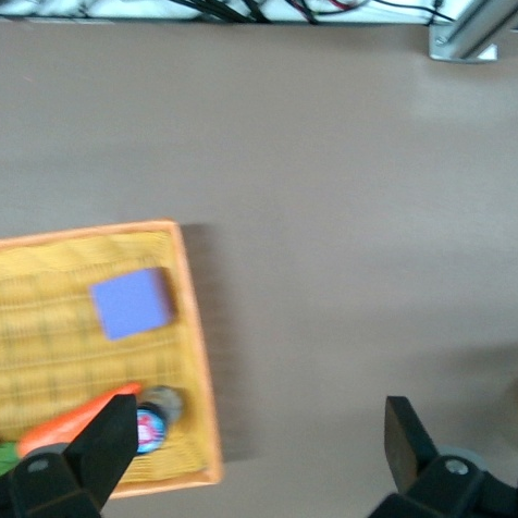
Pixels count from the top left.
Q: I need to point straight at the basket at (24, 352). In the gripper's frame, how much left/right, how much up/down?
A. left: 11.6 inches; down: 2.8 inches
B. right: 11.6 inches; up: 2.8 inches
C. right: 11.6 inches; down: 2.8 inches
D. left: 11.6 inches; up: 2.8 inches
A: A
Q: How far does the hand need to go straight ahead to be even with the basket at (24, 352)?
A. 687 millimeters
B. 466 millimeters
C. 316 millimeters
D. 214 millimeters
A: C
